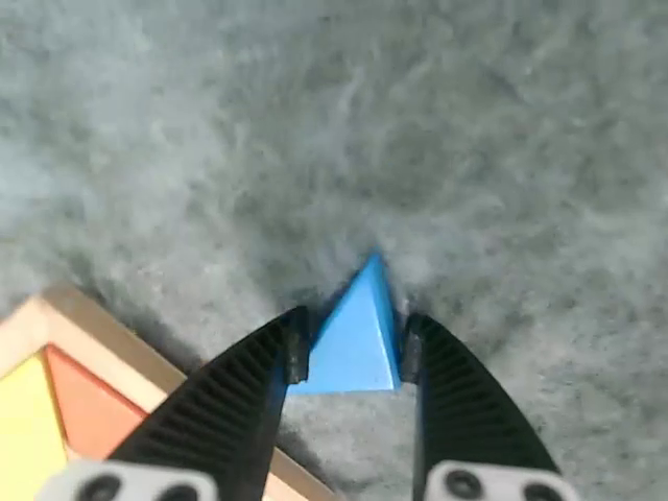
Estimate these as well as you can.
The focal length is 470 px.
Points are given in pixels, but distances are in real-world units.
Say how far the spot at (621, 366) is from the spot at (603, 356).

7 millimetres

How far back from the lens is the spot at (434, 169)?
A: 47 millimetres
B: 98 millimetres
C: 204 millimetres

B

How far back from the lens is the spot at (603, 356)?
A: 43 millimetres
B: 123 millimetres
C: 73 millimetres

B

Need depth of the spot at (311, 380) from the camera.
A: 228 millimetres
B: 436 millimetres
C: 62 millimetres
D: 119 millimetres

D

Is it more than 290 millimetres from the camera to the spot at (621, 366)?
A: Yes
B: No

B

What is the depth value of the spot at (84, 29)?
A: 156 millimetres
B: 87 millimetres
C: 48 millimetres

B

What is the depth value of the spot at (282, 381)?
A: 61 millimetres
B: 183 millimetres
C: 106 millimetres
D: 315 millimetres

C

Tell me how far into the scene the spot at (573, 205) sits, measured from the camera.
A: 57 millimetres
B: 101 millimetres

B

